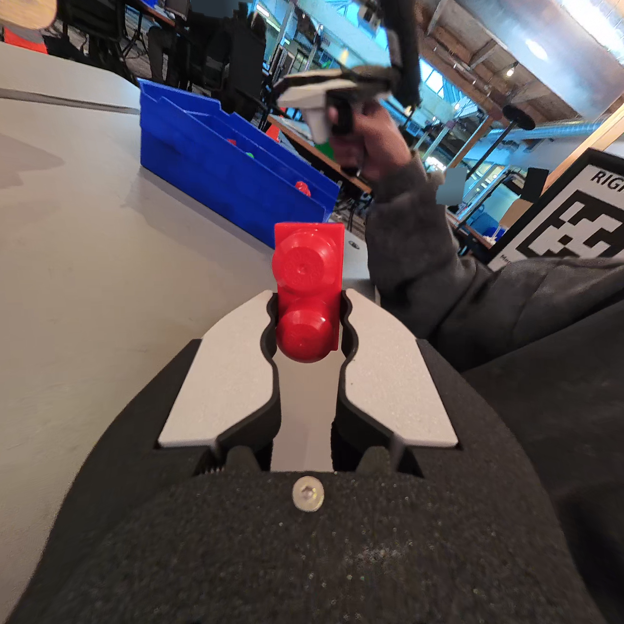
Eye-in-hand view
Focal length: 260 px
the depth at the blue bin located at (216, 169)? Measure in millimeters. Close to 363 mm.
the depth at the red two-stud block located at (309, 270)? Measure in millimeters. Close to 104 mm.
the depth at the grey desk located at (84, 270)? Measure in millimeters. Close to 222 mm.
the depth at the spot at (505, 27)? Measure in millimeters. Close to 2873 mm.
